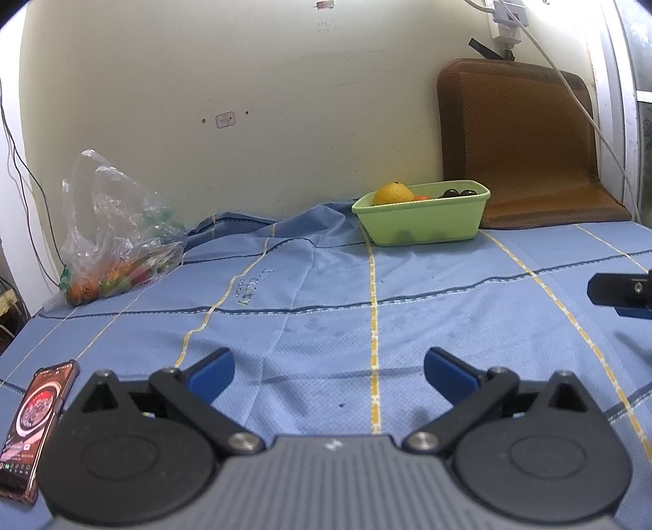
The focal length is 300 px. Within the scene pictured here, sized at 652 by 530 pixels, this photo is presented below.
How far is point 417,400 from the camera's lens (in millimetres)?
154

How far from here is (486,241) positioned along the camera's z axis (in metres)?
0.329

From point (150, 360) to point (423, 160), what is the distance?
474mm

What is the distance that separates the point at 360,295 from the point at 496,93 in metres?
0.414

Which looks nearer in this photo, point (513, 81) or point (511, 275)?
point (511, 275)

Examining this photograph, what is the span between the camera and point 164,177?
466 millimetres

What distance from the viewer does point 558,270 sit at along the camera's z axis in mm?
237

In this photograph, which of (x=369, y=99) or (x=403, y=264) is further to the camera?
(x=369, y=99)

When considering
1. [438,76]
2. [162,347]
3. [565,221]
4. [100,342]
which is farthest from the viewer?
[438,76]

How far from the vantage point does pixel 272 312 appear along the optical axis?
10.42 inches

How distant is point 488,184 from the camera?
1.473 feet

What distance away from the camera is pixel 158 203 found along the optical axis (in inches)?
16.65

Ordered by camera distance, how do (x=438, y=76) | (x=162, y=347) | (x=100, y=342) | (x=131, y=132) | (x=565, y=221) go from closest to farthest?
1. (x=162, y=347)
2. (x=100, y=342)
3. (x=565, y=221)
4. (x=438, y=76)
5. (x=131, y=132)

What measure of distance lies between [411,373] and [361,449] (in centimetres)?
12.1

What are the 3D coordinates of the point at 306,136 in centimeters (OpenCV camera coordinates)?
(-4.4, -22.9, 44.7)

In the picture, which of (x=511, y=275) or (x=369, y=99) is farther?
(x=369, y=99)

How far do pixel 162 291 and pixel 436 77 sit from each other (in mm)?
524

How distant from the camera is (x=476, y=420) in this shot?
0.218ft

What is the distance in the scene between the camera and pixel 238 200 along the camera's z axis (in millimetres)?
493

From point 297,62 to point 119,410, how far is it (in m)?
0.500

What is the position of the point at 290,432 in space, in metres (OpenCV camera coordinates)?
(-0.023, 0.082, 0.147)

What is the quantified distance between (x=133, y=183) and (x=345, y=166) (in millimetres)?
337

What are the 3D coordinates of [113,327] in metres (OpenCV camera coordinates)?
(-0.257, 0.056, 0.282)
